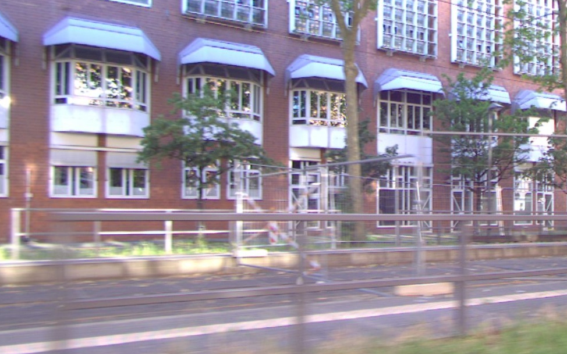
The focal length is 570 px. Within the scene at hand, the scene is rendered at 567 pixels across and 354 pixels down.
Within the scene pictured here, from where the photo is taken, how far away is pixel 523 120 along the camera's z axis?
3012cm

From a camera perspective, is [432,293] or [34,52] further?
[34,52]

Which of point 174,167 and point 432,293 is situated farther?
point 174,167

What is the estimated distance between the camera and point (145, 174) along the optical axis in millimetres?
28509

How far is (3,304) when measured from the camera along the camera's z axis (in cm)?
841

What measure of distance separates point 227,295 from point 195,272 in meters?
3.16

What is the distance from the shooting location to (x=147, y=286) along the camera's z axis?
9.92 m

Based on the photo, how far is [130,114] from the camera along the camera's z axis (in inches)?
1088

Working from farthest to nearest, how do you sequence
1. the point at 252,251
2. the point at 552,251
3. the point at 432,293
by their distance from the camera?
1. the point at 552,251
2. the point at 252,251
3. the point at 432,293

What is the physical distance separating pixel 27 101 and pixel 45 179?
3257mm

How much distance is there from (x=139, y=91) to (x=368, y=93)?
12460 mm

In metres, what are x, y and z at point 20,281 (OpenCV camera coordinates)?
(-4.38, 1.73, 10.73)

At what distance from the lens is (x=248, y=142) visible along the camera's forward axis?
1022 inches

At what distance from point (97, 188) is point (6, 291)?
60.8 ft

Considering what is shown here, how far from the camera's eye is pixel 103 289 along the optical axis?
9.84 m

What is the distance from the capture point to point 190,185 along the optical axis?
29330 millimetres

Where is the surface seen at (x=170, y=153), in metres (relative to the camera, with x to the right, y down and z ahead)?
(-4.69, -0.96, 25.91)

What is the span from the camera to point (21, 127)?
26733mm

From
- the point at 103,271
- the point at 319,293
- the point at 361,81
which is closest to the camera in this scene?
the point at 319,293

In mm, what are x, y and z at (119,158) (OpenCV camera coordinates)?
(-7261, -762, 28041)

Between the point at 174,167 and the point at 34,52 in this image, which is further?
the point at 174,167

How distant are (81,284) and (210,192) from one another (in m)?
19.4

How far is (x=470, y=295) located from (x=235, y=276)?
5587 mm
